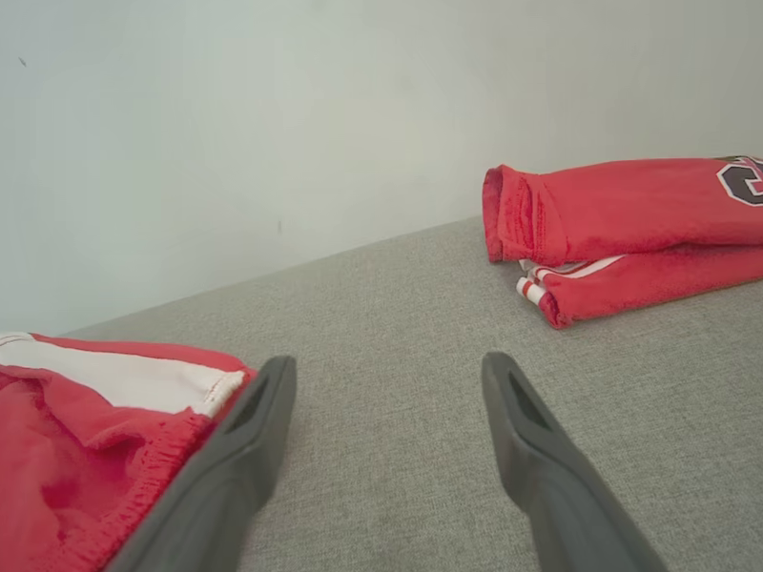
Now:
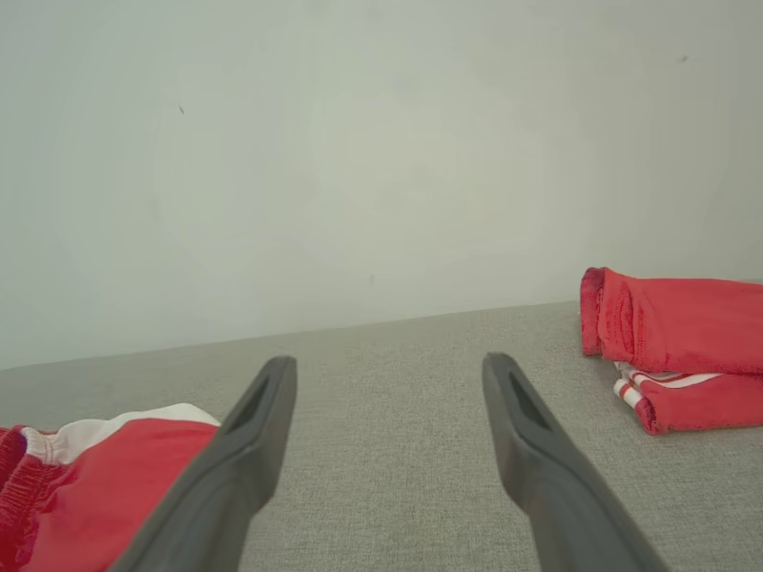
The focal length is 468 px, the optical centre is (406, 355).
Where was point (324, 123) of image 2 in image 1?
[187, 53]
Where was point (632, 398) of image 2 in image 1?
[535, 295]
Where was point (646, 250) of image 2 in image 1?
[556, 152]
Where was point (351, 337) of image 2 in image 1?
[252, 286]
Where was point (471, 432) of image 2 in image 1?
[374, 360]
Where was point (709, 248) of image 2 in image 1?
[619, 142]
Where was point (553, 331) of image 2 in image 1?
[461, 244]
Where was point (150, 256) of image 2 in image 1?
[25, 237]
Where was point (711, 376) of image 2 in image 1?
[614, 259]
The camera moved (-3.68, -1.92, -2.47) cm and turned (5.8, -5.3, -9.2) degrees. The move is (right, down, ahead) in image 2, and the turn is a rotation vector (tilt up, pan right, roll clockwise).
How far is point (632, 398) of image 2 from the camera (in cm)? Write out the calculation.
In image 1: (535, 295)
Lens distortion: small
Corrected for the turn = (535, 295) rotated by (-5.8, 5.3, 9.2) degrees = (586, 367)
Parallax in x = 586 − 632 = -46 px
Pixels from centre = 586 − 406 = 180 px
Depth = (focal length × move right − pixels from centre × move ahead) ÷ parallax = (468 × (-3.68) − 180 × (-2.47)) ÷ (-46) = (-1722.24 − (-444.6)) ÷ (-46) = -1277.64 ÷ (-46) = 27.8 cm
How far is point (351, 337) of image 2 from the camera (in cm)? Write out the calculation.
In image 1: (252, 286)
Lens distortion: small
Corrected for the turn = (252, 286) rotated by (-5.8, 5.3, 9.2) degrees = (309, 315)
Parallax in x = 309 − 351 = -42 px
Pixels from centre = 309 − 406 = -97 px
Depth = (focal length × move right − pixels from centre × move ahead) ÷ parallax = (468 × (-3.68) − (-97) × (-2.47)) ÷ (-42) = (-1722.24 − 239.59) ÷ (-42) = -1961.83 ÷ (-42) = 46.7 cm
